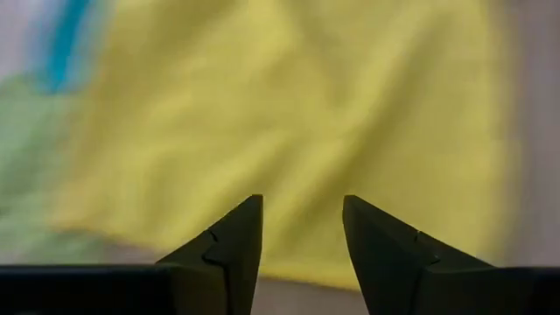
[request] by how far is the yellow cloth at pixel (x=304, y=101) above or below the gripper axis in the wrist cam image
Roughly is fine. Tell me briefly.
[reply] You need 2 cm up.
[request] Checking: how far is the yellow cloth from my camera right now? Roughly is fine. Tell me briefly.
[reply] About 22 cm.
